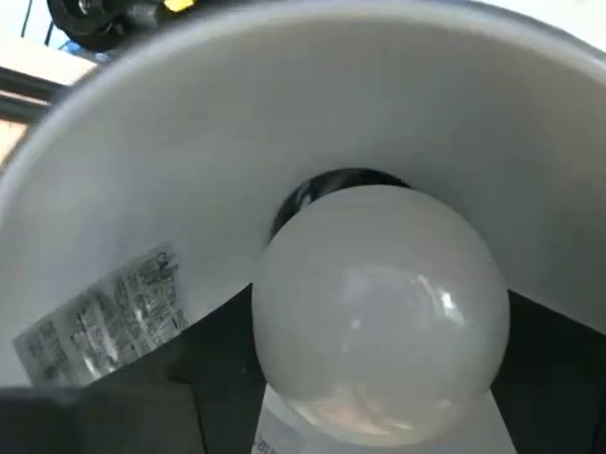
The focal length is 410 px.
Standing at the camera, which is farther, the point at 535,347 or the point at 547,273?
the point at 547,273

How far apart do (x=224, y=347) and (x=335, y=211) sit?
1.27 inches

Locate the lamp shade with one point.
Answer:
(116, 189)

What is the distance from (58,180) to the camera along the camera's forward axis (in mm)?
90

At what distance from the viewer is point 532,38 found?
60 mm

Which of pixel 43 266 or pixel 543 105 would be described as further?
pixel 43 266

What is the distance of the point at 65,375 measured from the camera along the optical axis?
103 millimetres

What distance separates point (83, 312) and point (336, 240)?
7.0 centimetres

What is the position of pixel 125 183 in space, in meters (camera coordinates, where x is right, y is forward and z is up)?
(-0.042, 0.101, 0.010)

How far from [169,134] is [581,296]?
0.346ft

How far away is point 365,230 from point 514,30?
4.1 centimetres

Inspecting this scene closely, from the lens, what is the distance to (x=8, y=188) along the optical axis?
8.5 cm

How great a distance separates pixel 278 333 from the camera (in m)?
0.08

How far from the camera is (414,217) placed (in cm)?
7.8

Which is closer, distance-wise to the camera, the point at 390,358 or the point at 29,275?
the point at 390,358

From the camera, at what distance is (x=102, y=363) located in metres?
0.11

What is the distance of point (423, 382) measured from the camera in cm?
7.4

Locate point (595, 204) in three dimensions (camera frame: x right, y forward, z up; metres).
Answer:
(0.062, 0.080, 0.005)
